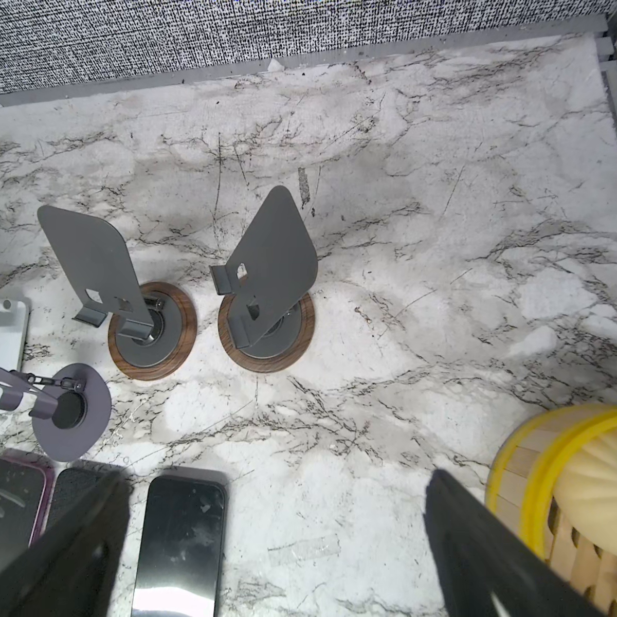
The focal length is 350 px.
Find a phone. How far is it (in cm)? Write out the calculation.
Position in the image: (177, 583)
Opposite edges: (140, 544), (221, 555)
Size in pixels = sqrt((221 - 140)^2 + (555 - 544)^2) = 82 px
Physical size ≈ 7.2 cm
Depth = focal length * physical size / size in pixels = 350 * 7.2 / 82 = 30.7 cm
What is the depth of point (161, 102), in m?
0.436
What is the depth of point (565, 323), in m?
0.291
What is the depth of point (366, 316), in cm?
32.1
